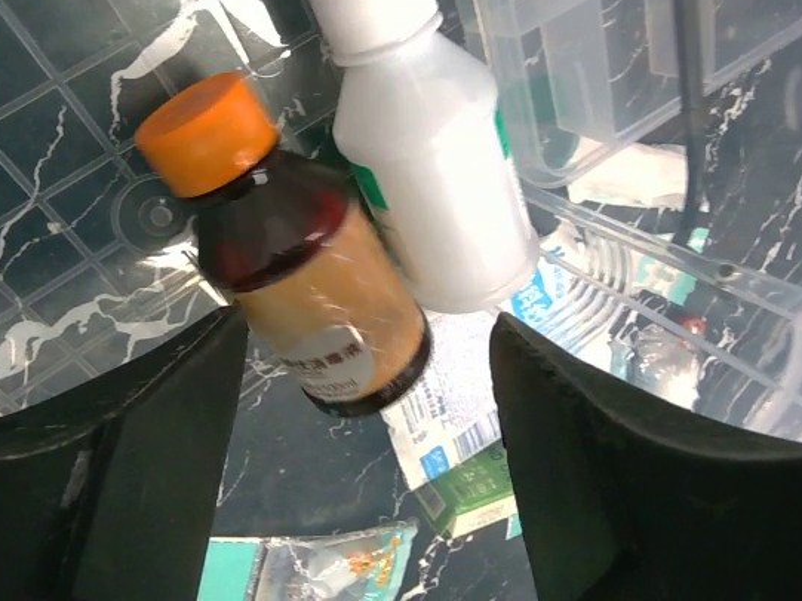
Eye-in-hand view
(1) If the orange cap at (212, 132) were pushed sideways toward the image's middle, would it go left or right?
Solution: right
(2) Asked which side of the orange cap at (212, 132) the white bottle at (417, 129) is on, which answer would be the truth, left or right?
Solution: right
